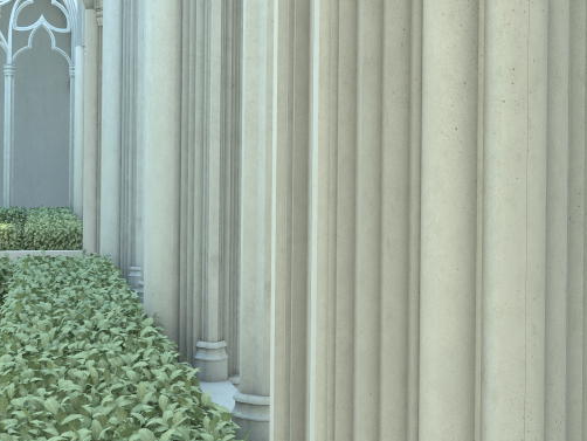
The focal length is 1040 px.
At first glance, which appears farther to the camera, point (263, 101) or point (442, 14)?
point (263, 101)

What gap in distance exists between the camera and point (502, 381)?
6.83ft

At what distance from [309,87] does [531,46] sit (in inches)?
28.5

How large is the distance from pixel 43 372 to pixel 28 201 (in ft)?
76.1

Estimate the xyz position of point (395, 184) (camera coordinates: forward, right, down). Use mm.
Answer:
(2197, 217, -77)

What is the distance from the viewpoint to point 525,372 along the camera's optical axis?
6.82 feet

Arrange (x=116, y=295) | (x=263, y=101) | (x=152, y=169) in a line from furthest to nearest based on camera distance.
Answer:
1. (x=116, y=295)
2. (x=152, y=169)
3. (x=263, y=101)

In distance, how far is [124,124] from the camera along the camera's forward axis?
10365 mm

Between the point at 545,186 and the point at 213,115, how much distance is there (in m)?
3.83

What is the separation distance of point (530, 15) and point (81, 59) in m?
18.0

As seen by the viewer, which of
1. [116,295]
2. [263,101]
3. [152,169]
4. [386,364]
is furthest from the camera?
[116,295]

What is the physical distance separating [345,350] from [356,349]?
0.03 meters

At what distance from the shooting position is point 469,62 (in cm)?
211

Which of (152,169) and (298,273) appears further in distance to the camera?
(152,169)

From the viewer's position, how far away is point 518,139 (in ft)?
6.74

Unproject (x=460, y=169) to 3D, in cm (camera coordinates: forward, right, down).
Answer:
(212, 34, -11)

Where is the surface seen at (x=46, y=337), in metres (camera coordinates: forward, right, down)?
(4.97, -1.18, 0.55)

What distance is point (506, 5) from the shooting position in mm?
2046

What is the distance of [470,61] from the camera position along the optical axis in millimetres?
2114

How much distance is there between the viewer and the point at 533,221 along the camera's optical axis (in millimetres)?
2070

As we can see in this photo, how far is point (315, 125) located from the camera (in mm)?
2287

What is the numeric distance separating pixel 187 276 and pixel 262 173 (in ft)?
5.40

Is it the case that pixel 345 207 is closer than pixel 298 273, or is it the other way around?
pixel 345 207
